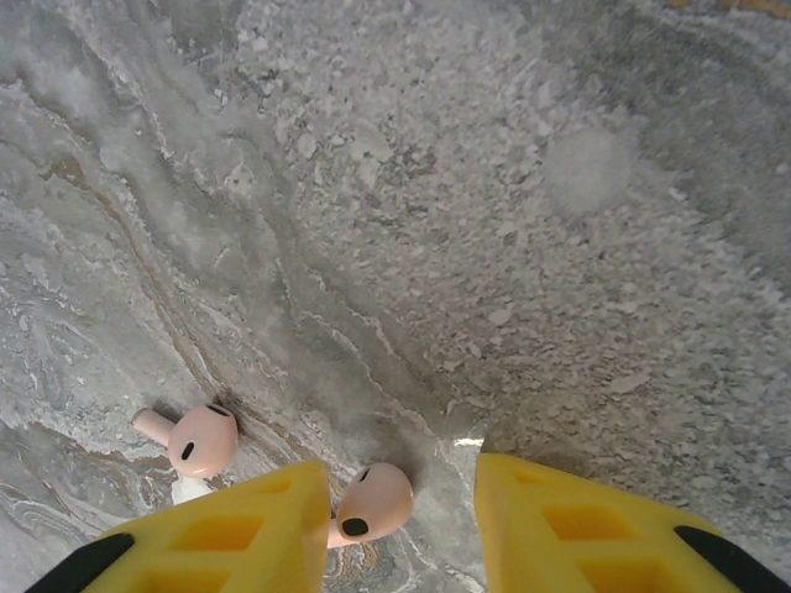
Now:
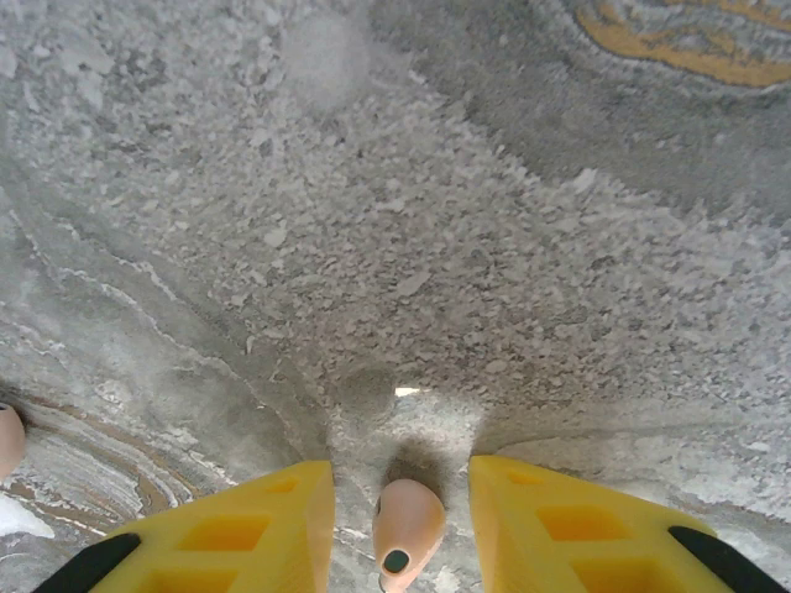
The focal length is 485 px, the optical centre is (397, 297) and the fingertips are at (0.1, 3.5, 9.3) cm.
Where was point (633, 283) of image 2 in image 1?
out of view
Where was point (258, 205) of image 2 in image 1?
[490, 286]
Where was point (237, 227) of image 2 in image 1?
[466, 303]
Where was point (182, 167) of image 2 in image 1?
[428, 244]
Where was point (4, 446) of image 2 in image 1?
[222, 447]
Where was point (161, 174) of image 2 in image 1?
[408, 247]
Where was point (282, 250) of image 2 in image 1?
[503, 329]
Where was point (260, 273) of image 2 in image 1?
[476, 346]
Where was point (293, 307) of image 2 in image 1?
[501, 381]
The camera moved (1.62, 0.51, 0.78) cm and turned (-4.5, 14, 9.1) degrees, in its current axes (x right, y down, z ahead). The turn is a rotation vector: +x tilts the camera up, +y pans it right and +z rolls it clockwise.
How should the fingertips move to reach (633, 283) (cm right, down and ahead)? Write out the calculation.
In image 1: out of view, so can't triangulate
Depth by eye ≈ 7.4 cm
Right of the camera = (x − centre x) × depth ÷ focal length = (633 − 397) × 7.4 ÷ 485 = 3.6 cm
Down from the camera = (y − centre y) × depth ÷ focal length = (283 − 297) × 7.4 ÷ 485 = -0.2 cm
From the fingertips = (right, down, depth) − fingertips = (3.6, -0.2, 7.4) − (0.1, 3.5, 9.3) = (3.5, -3.7, -1.9) cm
Between the fingers? no
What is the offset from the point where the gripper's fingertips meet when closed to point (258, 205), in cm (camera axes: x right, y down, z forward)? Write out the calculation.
In image 1: (490, 286)
Lens distortion: small
Without the rotation = (490, 286) rotated by (4.5, -14, -9.1) degrees = (365, 243)
Parallax in x = 365 − 258 = 107 px
Pixels from centre = 365 − 397 = -32 px
Depth = (focal length × move right − pixels from centre × move ahead) ÷ parallax = (485 × 1.62 − (-32) × 0.78) ÷ 107 = (785.7 − (-24.96)) ÷ 107 = 810.66 ÷ 107 = 7.6 cm
Right of the camera = (x − centre x) × depth ÷ focal length = (258 − 397) × 7.6 ÷ 485 = -2.2 cm
Down from the camera = (y − centre y) × depth ÷ focal length = (205 − 297) × 7.6 ÷ 485 = -1.4 cm
From the fingertips = (right, down, depth) − fingertips = (-2.2, -1.4, 7.6) − (0.1, 3.5, 9.3) = (-2.3, -4.9, -1.7) cm
Between the fingers? no
